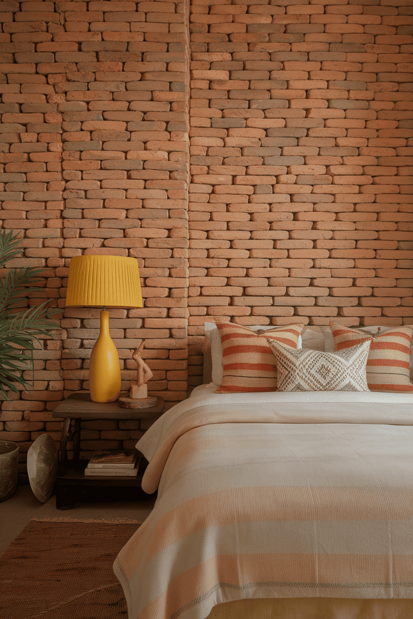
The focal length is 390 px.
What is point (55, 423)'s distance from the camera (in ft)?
9.28

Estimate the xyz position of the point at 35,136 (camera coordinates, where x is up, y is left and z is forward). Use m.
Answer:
(1.25, 1.23, 2.83)

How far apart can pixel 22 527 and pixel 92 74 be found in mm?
2965

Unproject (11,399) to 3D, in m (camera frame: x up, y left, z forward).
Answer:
(-0.64, 1.40, 2.82)

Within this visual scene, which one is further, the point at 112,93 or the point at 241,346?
the point at 112,93

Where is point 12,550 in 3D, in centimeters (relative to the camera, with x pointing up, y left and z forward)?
(-119, 96, 194)

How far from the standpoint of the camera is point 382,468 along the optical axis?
116 centimetres

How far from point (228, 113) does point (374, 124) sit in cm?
114

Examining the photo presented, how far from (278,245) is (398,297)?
1016 millimetres

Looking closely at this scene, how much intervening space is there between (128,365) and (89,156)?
1.53 metres

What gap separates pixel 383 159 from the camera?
3057 millimetres

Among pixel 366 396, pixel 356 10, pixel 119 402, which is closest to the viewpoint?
pixel 366 396

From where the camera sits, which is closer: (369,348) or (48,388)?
(369,348)

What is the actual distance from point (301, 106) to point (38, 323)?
8.30 feet

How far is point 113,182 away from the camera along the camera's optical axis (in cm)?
282

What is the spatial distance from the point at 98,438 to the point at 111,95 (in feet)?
8.10

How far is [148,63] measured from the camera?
9.16ft

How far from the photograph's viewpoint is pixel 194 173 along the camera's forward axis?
3.04m

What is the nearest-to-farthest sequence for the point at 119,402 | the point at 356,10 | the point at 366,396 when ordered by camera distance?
the point at 366,396, the point at 119,402, the point at 356,10

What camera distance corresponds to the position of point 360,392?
2.09 m

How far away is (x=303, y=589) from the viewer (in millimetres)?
1002

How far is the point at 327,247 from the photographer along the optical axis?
3.05 m

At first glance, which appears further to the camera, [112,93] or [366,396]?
[112,93]
